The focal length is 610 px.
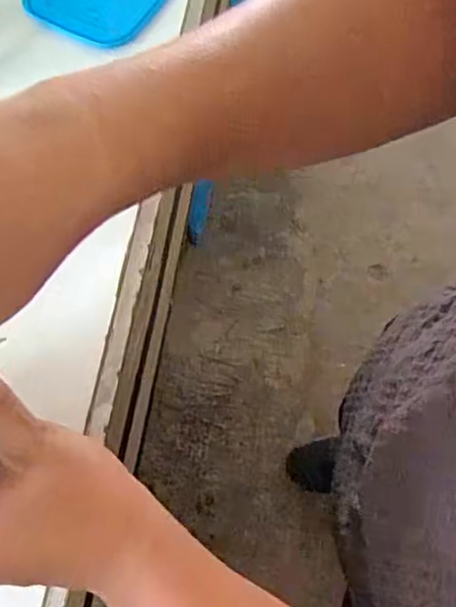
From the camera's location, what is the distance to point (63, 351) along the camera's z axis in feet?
1.204

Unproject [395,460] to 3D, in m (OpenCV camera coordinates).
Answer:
(0.088, 0.083, 0.318)

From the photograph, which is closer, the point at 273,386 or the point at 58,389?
the point at 58,389

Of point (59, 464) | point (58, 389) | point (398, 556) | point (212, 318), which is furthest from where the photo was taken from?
point (212, 318)

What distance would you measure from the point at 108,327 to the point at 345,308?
1134 millimetres

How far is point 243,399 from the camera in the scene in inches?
54.14

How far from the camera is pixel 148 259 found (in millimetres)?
385

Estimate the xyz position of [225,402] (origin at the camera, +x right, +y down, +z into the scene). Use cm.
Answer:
(-0.5, 21.9, 136.4)

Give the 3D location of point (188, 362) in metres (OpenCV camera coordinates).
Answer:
(-0.086, 0.131, 1.373)

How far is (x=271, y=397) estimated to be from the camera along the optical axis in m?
1.386

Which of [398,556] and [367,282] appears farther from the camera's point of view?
[367,282]

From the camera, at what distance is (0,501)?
0.258 m

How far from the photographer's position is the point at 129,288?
382mm

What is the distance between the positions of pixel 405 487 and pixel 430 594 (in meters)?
0.049

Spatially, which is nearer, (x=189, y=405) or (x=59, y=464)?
(x=59, y=464)

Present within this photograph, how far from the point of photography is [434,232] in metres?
1.450

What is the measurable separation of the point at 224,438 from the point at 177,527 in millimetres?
1057

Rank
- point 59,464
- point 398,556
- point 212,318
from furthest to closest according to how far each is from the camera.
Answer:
point 212,318 → point 398,556 → point 59,464

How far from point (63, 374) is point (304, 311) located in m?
1.109

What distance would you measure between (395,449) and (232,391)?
106.7 centimetres

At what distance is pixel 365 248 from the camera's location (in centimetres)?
144.6

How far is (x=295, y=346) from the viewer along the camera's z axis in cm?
142.8
